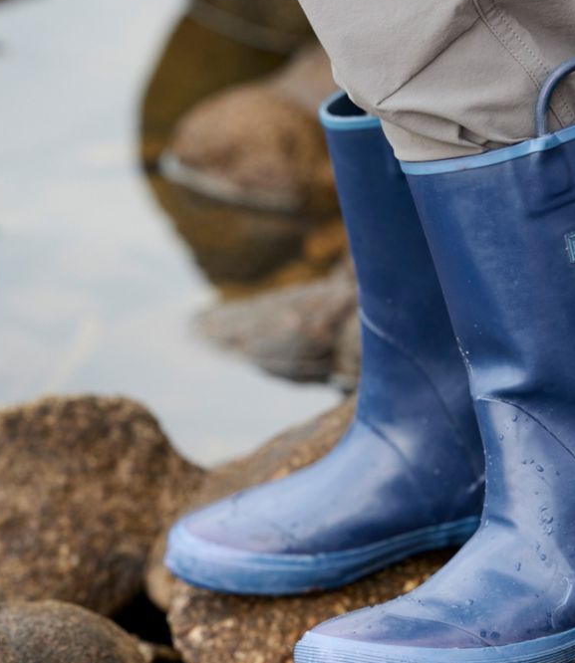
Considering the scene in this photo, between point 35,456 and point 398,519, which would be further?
point 35,456

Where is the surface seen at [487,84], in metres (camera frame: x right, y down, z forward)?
(0.20, -0.25, 2.77)

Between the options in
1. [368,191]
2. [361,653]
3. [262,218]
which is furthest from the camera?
[262,218]

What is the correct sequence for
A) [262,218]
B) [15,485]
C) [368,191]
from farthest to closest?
1. [262,218]
2. [15,485]
3. [368,191]

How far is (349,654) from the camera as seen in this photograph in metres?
2.76

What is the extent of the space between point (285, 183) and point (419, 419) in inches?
206

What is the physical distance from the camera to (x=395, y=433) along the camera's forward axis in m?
3.60

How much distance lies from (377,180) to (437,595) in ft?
2.25

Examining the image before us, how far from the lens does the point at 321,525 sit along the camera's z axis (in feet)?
11.6

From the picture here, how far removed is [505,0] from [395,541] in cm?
107

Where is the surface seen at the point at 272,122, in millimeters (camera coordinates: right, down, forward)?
(-49, -683, 9049)

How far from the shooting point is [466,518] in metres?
3.64

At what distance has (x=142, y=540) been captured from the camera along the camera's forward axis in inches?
185

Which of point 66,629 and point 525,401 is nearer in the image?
point 525,401

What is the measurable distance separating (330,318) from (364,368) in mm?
3277

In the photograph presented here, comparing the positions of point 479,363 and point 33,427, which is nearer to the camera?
point 479,363

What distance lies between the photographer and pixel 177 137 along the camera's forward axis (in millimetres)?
9298

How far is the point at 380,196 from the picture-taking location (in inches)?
136

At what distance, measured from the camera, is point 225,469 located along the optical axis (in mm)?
4619

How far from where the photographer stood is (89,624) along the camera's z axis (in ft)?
11.8

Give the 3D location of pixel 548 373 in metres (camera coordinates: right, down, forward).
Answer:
(0.28, 0.04, 2.94)

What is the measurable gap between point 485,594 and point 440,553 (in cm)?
84

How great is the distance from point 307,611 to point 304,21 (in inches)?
294
